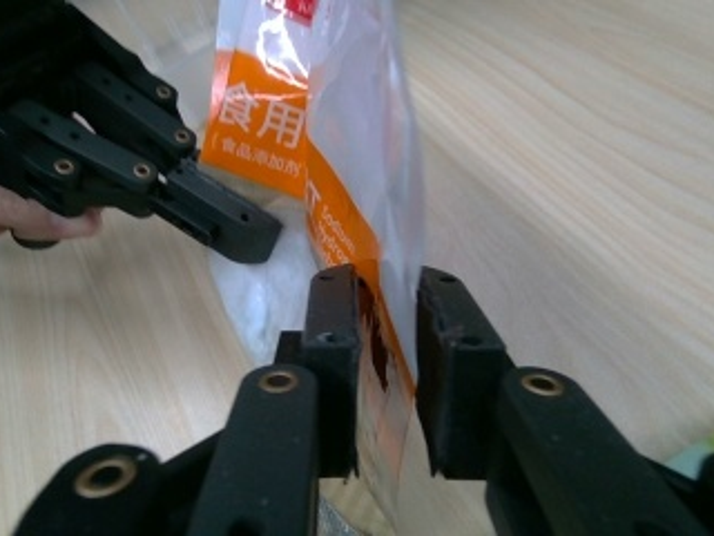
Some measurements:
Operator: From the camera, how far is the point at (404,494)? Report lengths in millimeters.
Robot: 182 millimeters
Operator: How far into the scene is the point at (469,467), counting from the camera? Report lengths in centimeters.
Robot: 7.8 centimeters
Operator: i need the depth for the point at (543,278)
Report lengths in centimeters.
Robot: 22.0 centimeters
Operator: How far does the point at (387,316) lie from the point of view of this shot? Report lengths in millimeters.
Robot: 91 millimeters
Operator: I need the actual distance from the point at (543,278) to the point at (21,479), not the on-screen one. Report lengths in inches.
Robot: 10.0 inches
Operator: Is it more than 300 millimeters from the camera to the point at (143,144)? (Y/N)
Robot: N
